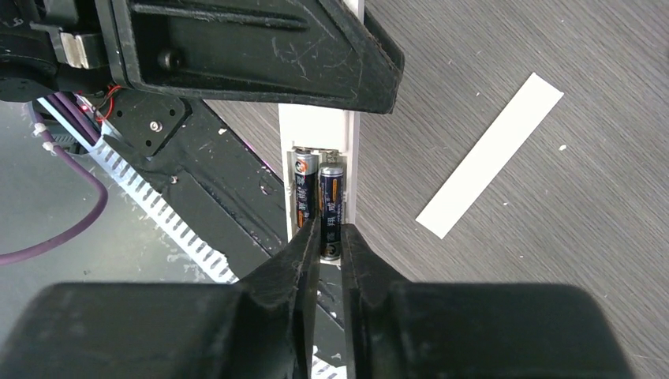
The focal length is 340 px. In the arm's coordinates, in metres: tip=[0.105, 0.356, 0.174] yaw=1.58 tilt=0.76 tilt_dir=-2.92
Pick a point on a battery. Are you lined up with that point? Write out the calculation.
Battery: pixel (330, 170)
Where the gripper would land if lowered vertically: (329, 229)
Offset right in the picture ≈ 0.002 m
Offset up in the picture ≈ 0.027 m
Picture right, in the arm's axes = (cos(yaw), sin(yaw)) = (cos(1.58), sin(1.58)) = (-0.009, 1.000)
Picture up, in the arm's axes = (-sin(yaw), cos(yaw)) = (-1.000, -0.009)
Move = offset right × picture right + offset up × picture up = 0.002 × (-0.009, 1.000) + 0.027 × (-1.000, -0.009) = (-0.027, 0.002) m
Target = tip + move = (0.105, 0.356) + (-0.027, 0.002) = (0.078, 0.358) m
Length of the move = √((-0.027)² + 0.002²) = 0.027 m
Lined up (within 0.02 m)? 0.027 ≥ 0.02, so no
